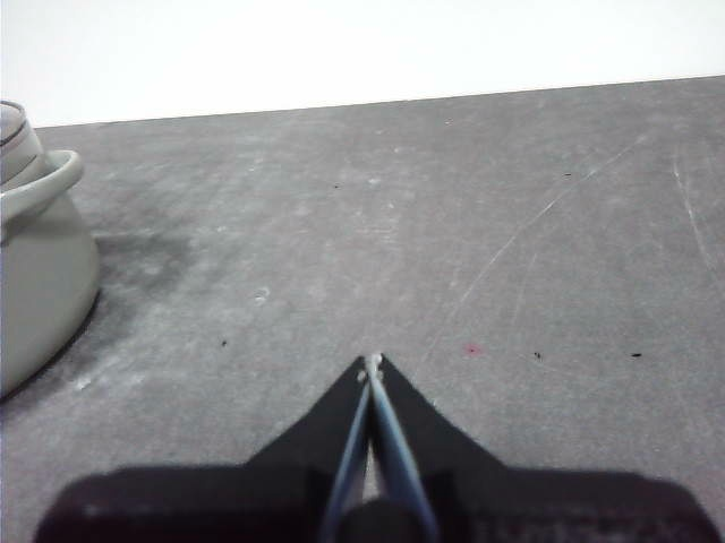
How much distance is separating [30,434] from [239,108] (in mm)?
616

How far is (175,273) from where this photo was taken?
0.41 metres

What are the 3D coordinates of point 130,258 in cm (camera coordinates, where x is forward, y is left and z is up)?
(44.2, 20.7, 1.0)

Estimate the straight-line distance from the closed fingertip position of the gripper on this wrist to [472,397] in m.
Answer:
0.16

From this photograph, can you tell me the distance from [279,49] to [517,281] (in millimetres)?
560

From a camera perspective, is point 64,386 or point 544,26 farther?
point 544,26

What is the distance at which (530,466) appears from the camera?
0.24m

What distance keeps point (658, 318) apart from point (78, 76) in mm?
868

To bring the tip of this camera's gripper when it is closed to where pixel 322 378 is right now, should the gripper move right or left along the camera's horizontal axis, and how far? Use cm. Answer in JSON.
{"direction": "left", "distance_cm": 2.9}

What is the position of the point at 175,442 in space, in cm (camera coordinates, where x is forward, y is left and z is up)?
(27.2, 10.4, -9.2)

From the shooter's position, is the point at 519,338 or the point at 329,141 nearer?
the point at 519,338

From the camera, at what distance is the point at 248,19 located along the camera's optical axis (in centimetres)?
72.6

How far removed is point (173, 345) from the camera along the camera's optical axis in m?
0.34

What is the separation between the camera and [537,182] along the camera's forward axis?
1.562 feet

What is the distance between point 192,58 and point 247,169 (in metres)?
0.29

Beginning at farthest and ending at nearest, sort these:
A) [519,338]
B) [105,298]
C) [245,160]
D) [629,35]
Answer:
[629,35]
[245,160]
[105,298]
[519,338]

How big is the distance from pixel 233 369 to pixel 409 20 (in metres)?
0.57

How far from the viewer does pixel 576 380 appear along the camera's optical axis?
0.28 m

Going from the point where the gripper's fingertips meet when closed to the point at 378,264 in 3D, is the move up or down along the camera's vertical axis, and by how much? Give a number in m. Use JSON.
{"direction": "up", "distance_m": 0.030}

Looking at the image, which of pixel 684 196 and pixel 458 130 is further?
pixel 458 130

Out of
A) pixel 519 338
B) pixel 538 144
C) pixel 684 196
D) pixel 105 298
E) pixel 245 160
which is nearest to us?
pixel 519 338

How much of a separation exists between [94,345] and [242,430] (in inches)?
5.66

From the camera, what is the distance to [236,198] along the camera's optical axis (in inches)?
20.66

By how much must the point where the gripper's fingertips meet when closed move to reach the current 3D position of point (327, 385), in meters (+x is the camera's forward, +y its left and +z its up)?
(0.160, 0.025, -0.041)

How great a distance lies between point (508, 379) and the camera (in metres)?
0.28

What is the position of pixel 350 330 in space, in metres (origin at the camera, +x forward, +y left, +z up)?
(0.331, 0.014, -0.040)

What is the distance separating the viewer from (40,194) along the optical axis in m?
0.27
